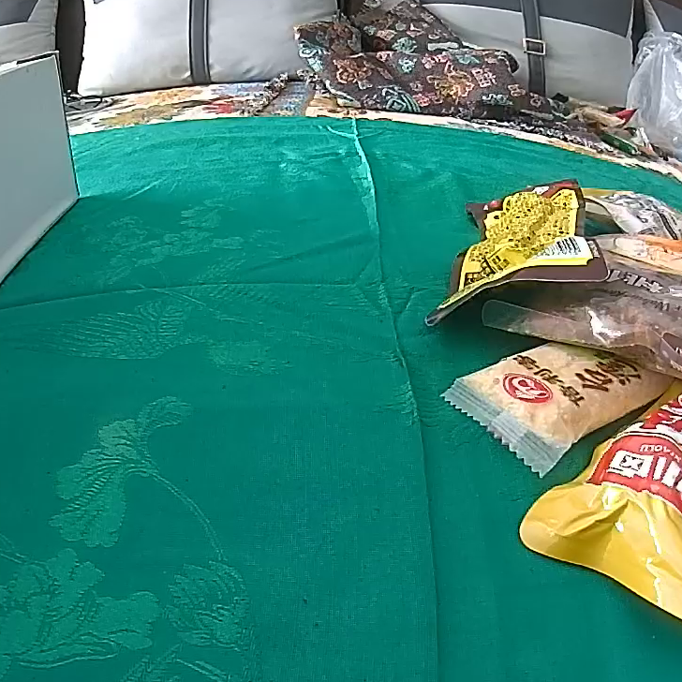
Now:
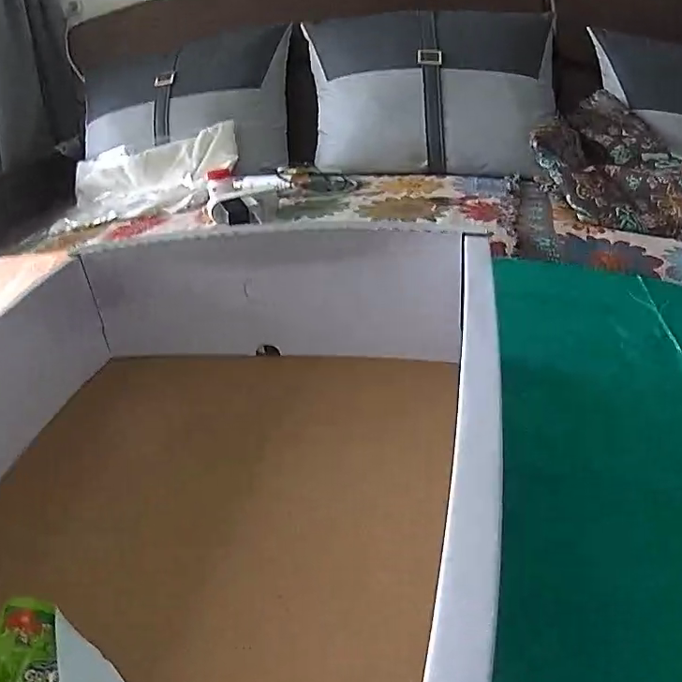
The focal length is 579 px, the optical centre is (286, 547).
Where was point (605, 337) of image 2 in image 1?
[264, 161]
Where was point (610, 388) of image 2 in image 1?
[237, 199]
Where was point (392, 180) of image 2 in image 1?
[151, 94]
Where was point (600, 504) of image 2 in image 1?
[142, 308]
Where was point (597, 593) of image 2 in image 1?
[81, 411]
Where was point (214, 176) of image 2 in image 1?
out of view
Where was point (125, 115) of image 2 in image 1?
out of view
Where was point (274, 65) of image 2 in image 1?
out of view
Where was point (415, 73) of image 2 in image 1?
out of view
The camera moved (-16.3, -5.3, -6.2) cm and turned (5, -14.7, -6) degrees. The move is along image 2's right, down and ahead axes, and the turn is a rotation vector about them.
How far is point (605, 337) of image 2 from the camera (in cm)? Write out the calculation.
In image 1: (264, 161)
Lens distortion: too large to triangulate
Estimated depth ≈ 39.4 cm
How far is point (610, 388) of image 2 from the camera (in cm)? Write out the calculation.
In image 1: (237, 199)
Lens distortion: too large to triangulate
Estimated depth ≈ 34.9 cm
